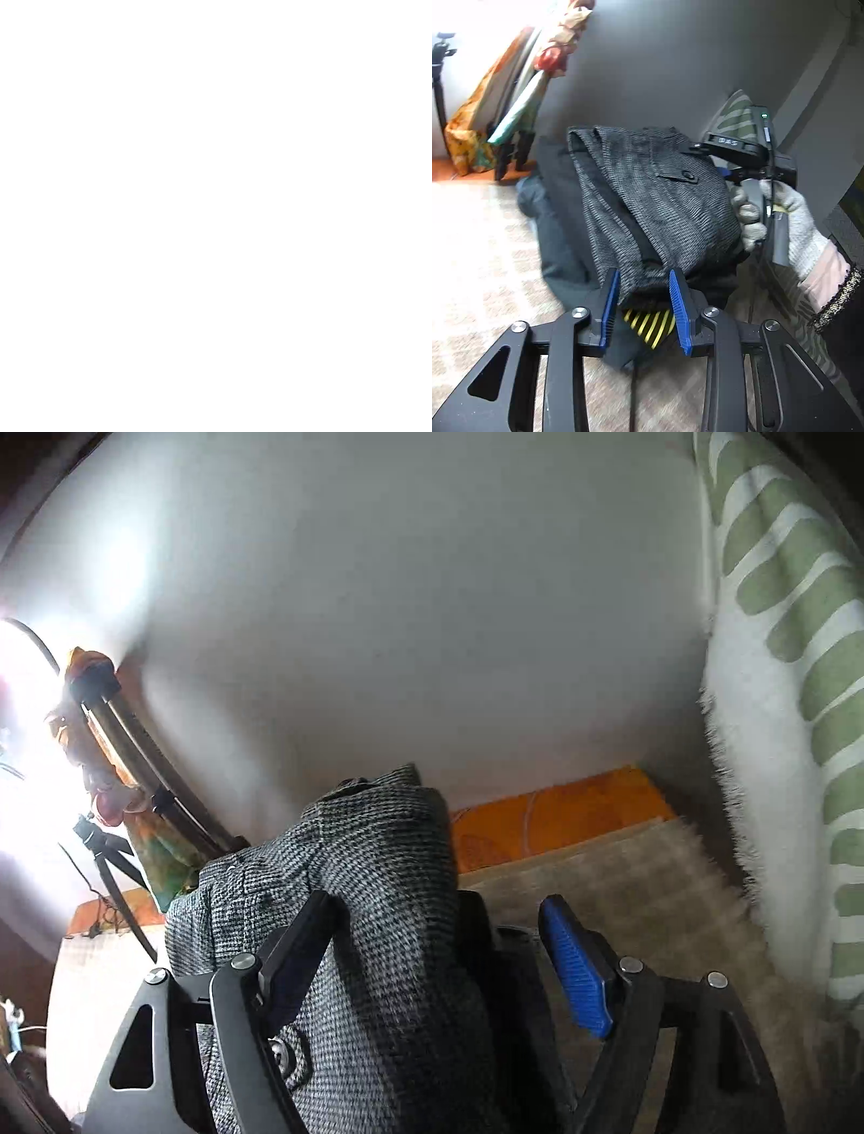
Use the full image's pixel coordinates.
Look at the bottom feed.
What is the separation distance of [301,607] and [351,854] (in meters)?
0.174

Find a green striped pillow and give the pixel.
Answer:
(799, 702)

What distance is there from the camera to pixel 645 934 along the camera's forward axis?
0.697ft

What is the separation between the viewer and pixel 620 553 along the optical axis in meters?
0.164

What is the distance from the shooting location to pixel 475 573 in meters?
0.178

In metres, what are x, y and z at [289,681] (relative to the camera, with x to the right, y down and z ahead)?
(-0.106, -0.090, 0.215)

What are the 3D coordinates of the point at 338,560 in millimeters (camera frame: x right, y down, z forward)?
(-61, -155, 162)

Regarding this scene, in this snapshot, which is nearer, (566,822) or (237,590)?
(237,590)

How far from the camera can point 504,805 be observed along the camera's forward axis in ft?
1.138

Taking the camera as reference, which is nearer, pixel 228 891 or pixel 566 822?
pixel 228 891

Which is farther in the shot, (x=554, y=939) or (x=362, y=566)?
(x=362, y=566)

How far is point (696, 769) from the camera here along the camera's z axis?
0.267 metres

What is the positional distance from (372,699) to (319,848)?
0.151 meters

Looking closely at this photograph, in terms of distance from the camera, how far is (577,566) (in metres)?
0.174

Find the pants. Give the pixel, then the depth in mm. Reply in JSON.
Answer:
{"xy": [378, 918], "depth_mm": 94}

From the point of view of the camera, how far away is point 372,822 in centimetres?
11.3

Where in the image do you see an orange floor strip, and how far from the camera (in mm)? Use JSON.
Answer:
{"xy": [551, 815], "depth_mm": 325}

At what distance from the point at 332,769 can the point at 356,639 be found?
0.376 ft

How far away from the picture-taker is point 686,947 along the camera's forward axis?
0.188 metres

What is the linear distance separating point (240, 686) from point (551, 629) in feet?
0.779
